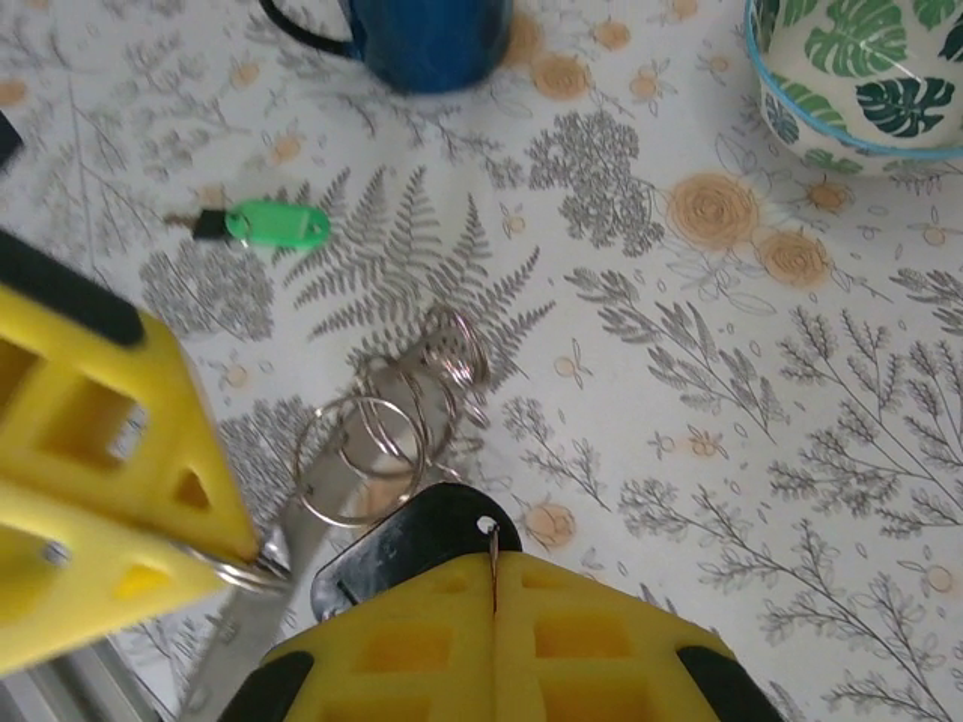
> To look directly at the patterned bowl at (865, 75), should a person sharing the camera's viewpoint turn right or left?
Right
> Which way, right or left, would I slide the gripper in a photo edit to move it away from the green-headed key at (271, 226)?
Right
> Counting pixel columns from the left edge, does the patterned bowl at (865, 75) come before the middle column?
No
